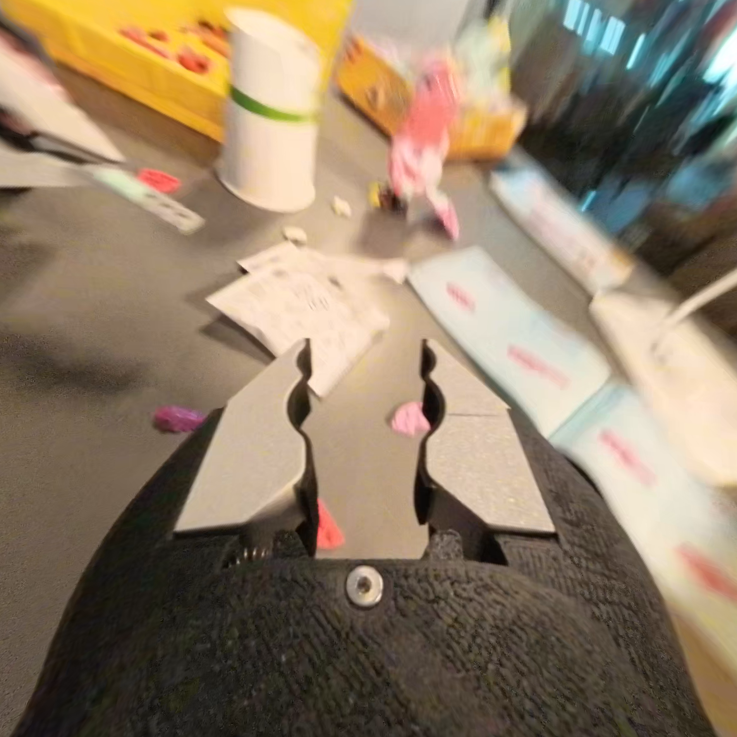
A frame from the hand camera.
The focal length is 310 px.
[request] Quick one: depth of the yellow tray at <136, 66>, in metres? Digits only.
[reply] 0.269
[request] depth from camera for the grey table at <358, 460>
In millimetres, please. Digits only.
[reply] 193
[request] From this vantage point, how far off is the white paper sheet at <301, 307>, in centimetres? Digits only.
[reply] 23.1
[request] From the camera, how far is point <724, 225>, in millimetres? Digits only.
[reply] 2088
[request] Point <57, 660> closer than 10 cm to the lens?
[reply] yes
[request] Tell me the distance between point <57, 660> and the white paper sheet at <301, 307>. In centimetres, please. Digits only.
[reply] 20.6
